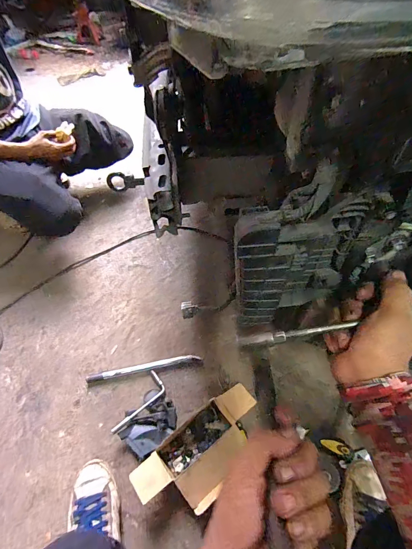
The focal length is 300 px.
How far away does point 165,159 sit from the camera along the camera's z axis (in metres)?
0.58

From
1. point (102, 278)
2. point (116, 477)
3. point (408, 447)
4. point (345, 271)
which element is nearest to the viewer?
point (408, 447)

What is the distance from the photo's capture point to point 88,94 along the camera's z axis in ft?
6.07

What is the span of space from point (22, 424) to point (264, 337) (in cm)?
75.5

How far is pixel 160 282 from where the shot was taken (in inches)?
39.40

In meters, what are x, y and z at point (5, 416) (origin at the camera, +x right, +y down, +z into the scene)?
(-0.512, 0.361, 0.771)

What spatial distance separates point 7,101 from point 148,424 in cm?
104.1

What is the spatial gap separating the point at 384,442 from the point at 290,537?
0.11m

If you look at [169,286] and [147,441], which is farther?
[169,286]

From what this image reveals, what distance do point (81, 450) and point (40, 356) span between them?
28.5 centimetres

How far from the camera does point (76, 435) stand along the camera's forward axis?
2.454 ft

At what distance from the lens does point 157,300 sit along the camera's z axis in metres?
0.96

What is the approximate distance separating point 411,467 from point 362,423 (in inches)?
1.73

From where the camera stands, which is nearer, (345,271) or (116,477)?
(345,271)

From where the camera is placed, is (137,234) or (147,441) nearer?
(147,441)

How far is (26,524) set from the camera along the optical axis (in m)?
0.65

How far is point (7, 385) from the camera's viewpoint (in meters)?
0.81

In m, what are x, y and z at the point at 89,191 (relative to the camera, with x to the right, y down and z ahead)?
(-0.489, -0.348, 1.265)

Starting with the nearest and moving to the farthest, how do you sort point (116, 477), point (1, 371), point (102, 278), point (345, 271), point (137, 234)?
1. point (345, 271)
2. point (116, 477)
3. point (1, 371)
4. point (102, 278)
5. point (137, 234)

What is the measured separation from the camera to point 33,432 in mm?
748

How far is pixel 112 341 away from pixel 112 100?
155.9cm

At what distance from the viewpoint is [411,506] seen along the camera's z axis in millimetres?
241

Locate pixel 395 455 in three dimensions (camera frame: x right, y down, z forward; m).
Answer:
(0.158, 0.151, 0.252)
